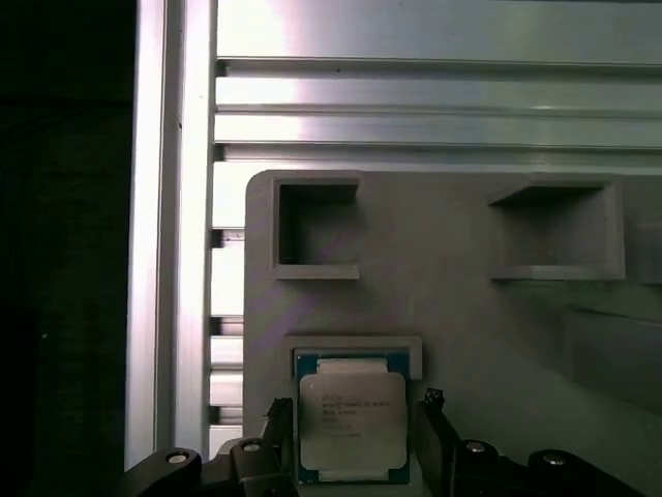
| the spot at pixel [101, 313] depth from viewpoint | 101.7 cm |
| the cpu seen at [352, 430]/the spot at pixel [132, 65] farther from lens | the spot at pixel [132, 65] |
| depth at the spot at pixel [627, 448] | 18.0 cm |
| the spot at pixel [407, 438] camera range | 16.4 cm |
